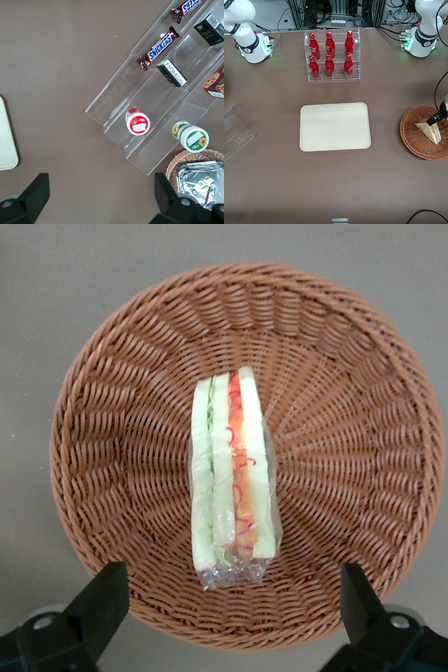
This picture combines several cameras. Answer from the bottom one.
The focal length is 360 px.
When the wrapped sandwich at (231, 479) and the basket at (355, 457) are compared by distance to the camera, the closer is the wrapped sandwich.
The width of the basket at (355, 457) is 29.1 cm.
